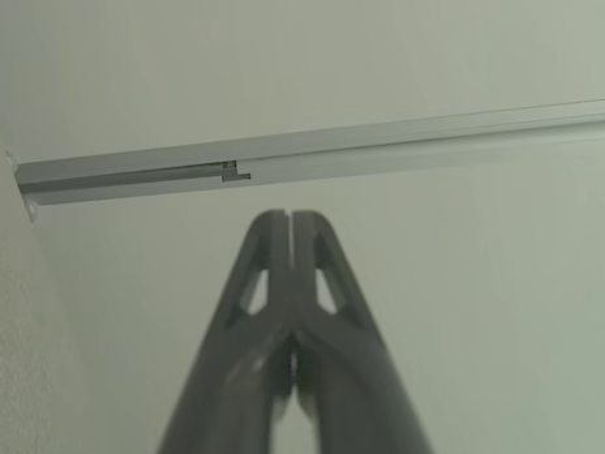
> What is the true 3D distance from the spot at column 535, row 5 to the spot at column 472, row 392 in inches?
24.5
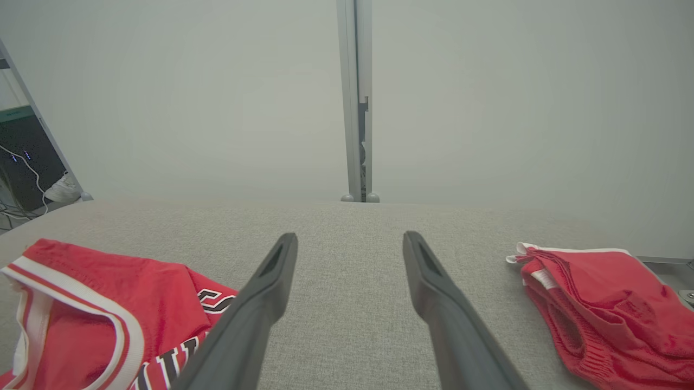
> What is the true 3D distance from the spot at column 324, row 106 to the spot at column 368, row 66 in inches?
5.5
